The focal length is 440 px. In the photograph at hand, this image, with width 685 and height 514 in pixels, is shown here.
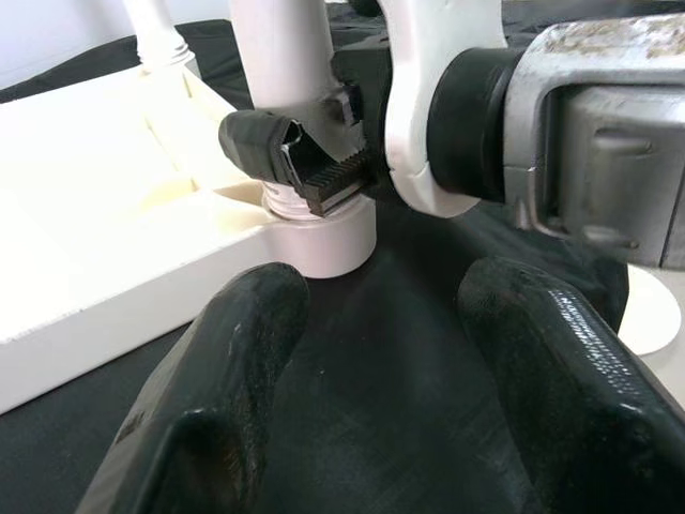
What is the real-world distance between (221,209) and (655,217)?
0.679 feet

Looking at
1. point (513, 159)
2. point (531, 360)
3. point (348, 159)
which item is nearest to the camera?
point (531, 360)

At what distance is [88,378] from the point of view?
19.8cm

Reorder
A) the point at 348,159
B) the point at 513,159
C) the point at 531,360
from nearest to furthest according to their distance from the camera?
the point at 531,360 < the point at 513,159 < the point at 348,159

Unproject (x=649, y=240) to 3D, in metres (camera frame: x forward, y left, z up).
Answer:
(0.099, -0.070, 0.003)

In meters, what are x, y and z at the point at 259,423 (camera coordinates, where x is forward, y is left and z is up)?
(0.068, 0.014, -0.027)

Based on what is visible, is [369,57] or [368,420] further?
[368,420]

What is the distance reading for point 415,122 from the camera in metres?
0.124

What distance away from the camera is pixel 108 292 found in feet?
0.605

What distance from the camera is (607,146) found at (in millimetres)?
96

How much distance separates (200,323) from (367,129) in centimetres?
9.3

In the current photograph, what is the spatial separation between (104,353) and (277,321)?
15.0 cm

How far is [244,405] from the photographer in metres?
0.063

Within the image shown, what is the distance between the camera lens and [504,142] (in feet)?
0.373

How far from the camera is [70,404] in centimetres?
18.9

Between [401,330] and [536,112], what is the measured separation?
0.409 ft

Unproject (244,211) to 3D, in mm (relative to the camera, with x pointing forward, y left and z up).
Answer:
(240, 55, 24)

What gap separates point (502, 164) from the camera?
0.393ft

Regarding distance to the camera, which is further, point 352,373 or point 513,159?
point 352,373

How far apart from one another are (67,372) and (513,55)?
0.692 feet

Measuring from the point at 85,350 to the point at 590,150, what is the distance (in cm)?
20.4

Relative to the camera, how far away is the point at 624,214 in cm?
10.1

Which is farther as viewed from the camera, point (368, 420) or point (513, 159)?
point (368, 420)
